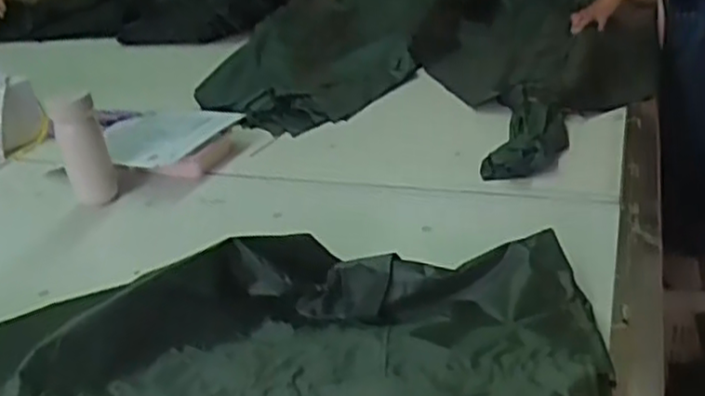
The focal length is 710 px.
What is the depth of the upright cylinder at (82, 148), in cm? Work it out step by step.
Edges: (65, 94), (101, 204)
Real size ≈ 17.8 cm
Size in the image = sqrt((101 - 65)^2 + (204 - 94)^2) = 116 px
Distance = focal length * real size / size in the image = 710 * 17.8 / 116 = 108.9 cm
